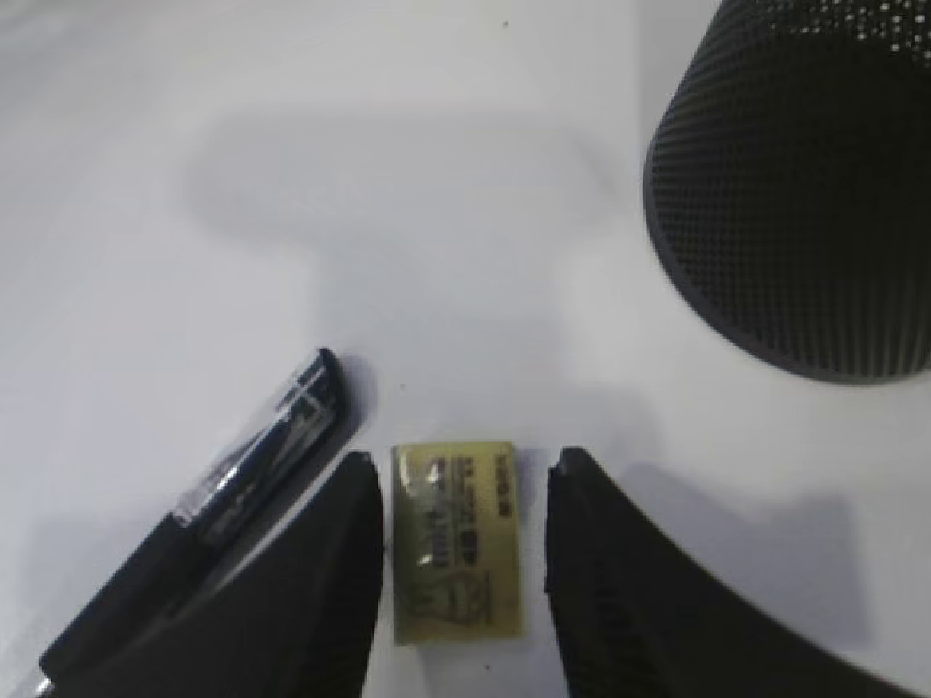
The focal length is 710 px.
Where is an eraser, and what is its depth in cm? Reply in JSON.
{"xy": [458, 543], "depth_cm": 12.0}
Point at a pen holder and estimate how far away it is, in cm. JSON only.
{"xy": [800, 191], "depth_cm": 10.5}
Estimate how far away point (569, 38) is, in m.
0.170
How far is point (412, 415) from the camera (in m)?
0.139
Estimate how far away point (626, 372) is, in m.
0.143
